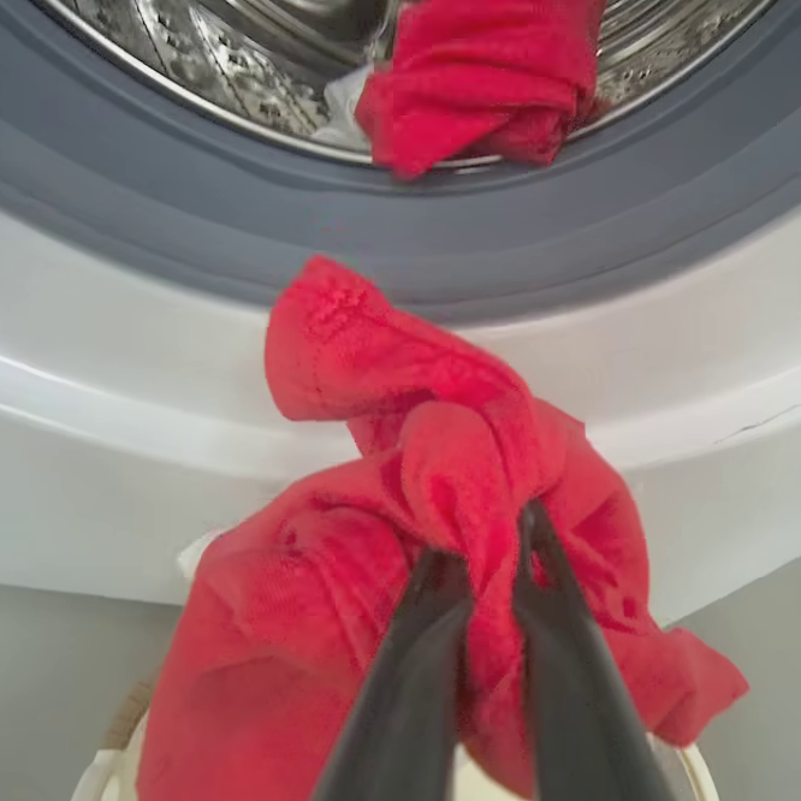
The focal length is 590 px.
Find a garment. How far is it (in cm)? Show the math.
Position in the image: (486, 85)
Edge pixels: (365, 89), (594, 89)
Span in the image = 594 − 365 = 229 px
Physical span ≈ 7.9 cm
Depth = focal length × physical span / span in the image = 590 × 7.9 / 229 = 20.4 cm
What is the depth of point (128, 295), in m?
0.201
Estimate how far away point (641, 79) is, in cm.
19.9
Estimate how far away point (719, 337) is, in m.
0.214
